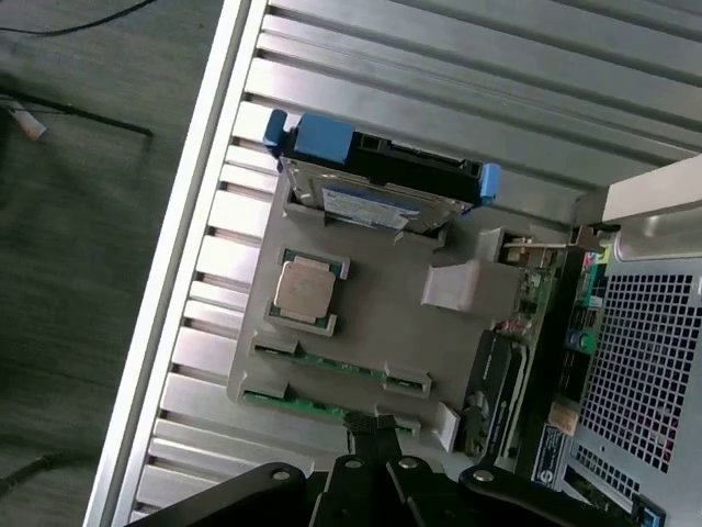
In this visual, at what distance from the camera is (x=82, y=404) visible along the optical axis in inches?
46.41

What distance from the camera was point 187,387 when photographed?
362mm

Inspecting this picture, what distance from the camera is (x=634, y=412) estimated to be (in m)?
0.262

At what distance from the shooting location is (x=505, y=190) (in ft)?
1.224

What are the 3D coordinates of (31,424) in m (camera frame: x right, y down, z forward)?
(-0.880, 0.430, 1.179)

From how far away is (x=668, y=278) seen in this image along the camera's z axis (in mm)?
260

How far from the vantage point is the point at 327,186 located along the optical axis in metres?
0.247

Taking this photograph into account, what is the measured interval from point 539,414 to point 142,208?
3.822ft

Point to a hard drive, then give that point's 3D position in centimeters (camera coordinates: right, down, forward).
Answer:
[373, 202], at (1.4, -4.0, 26.0)

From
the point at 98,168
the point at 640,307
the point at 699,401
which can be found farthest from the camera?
the point at 98,168

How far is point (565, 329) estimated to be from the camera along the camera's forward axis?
358 mm

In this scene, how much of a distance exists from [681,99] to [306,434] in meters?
0.443

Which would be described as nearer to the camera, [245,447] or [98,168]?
[245,447]

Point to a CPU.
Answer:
[305, 287]

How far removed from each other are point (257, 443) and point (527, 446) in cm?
22.5

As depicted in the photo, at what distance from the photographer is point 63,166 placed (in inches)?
47.73

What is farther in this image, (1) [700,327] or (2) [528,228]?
(2) [528,228]

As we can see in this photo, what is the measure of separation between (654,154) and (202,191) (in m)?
0.399

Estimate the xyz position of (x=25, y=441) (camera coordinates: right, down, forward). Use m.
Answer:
(-0.894, 0.477, 1.177)
